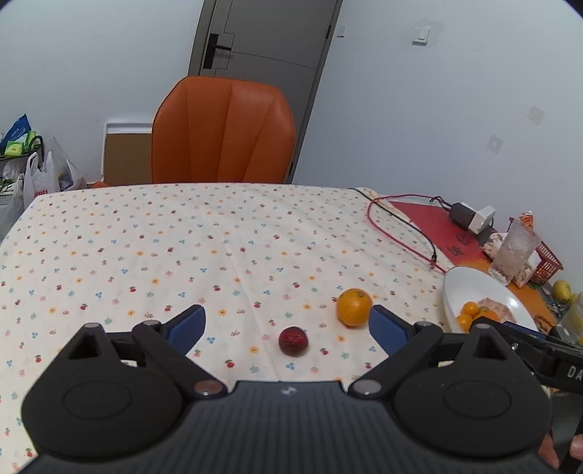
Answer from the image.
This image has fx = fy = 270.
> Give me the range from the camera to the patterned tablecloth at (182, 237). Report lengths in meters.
Looks like 0.328m.
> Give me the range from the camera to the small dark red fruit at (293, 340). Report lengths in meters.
Looks like 0.226m.
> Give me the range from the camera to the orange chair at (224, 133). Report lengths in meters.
Looks like 0.886m.
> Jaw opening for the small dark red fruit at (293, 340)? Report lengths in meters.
Roughly 0.027m.
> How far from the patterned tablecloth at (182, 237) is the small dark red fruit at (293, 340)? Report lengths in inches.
Best guess: 7.7in.
